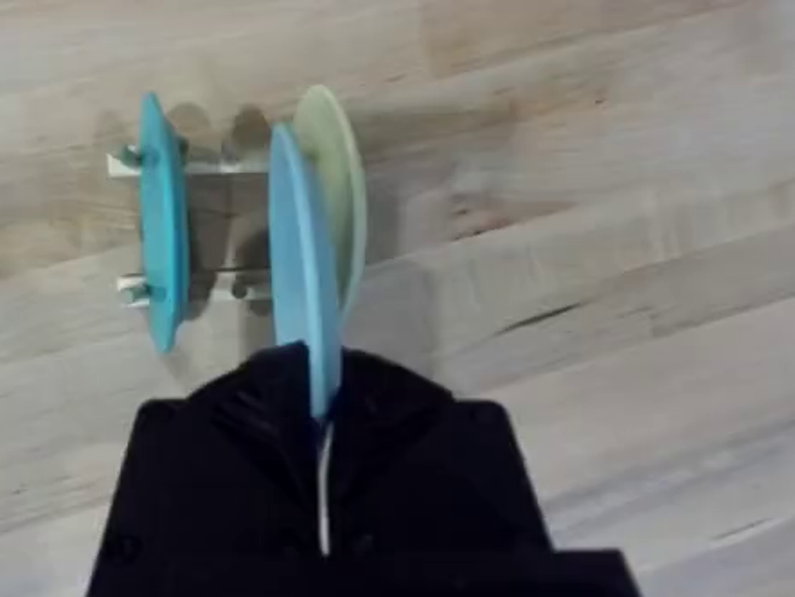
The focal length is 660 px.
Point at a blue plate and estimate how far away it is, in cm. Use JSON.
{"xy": [160, 160], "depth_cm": 25.6}
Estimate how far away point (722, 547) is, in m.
0.42
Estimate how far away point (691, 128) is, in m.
0.40
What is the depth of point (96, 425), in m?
0.36
